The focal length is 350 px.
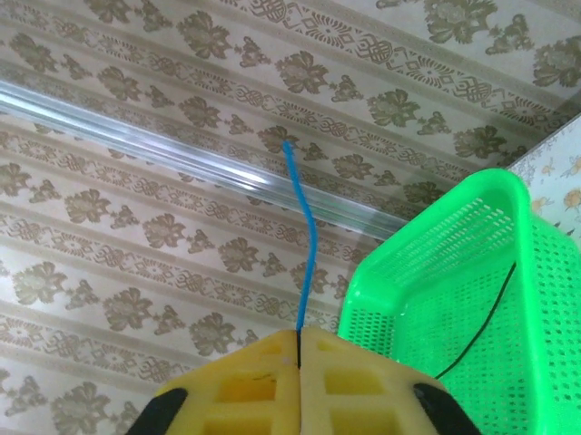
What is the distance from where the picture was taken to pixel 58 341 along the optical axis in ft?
1.637

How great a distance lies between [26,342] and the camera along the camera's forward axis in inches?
19.25

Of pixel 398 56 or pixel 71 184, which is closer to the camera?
pixel 398 56

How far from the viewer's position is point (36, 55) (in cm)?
55.1

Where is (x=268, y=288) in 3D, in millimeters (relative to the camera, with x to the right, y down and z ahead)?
(-44, 123, 615)

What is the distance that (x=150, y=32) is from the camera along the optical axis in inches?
18.57

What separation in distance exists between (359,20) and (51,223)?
551 millimetres

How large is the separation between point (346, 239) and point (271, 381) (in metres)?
0.640

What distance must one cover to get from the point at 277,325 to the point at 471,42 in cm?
48.2

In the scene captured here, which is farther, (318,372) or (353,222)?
(353,222)

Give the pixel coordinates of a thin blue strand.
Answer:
[312,245]

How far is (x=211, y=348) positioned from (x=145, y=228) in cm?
23.1

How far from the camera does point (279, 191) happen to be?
0.682 meters

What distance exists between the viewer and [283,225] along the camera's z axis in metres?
0.679

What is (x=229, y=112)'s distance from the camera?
56.6 centimetres

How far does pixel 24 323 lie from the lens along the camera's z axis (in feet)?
1.633

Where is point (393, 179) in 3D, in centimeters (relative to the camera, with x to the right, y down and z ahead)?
(17.3, -6.6, 61.4)
